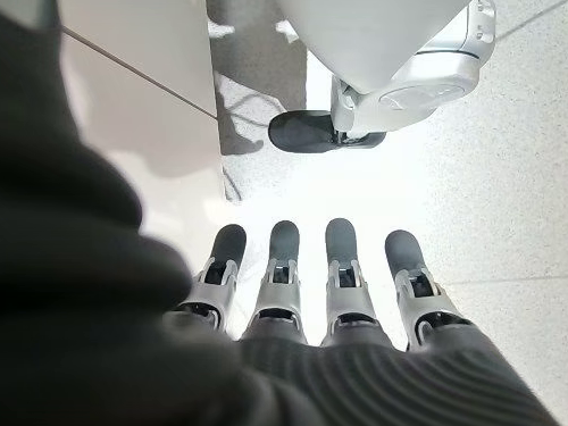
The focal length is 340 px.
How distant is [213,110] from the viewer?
1.444 feet

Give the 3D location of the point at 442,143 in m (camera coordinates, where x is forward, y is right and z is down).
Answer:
(0.545, 0.249, -0.108)

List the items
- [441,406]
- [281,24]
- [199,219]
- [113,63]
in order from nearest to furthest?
[441,406] < [113,63] < [199,219] < [281,24]

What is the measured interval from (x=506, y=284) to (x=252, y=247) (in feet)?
1.402

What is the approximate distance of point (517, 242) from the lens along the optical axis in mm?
554

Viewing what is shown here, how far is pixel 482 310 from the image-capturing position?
569mm

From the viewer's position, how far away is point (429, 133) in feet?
1.783

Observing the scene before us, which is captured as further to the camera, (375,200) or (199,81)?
(375,200)

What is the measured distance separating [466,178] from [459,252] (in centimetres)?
12.0

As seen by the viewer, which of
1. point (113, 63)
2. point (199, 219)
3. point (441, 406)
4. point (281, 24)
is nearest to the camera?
point (441, 406)

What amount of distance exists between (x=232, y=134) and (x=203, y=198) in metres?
0.192

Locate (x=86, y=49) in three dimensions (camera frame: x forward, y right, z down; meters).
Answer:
(0.188, -0.107, -0.088)

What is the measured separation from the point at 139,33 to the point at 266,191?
328mm

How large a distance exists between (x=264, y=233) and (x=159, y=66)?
328mm

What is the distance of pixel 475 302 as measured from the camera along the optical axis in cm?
56.8

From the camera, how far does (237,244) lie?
0.127 m

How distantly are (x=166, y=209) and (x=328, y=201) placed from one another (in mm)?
326

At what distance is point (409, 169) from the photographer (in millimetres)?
551

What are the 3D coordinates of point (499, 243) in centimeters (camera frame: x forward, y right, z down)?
(55.6, 35.1, 5.1)

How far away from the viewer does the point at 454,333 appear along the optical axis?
0.078 meters

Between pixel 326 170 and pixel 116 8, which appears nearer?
pixel 116 8

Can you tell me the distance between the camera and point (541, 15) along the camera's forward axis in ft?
1.714

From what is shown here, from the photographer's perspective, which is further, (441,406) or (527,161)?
(527,161)
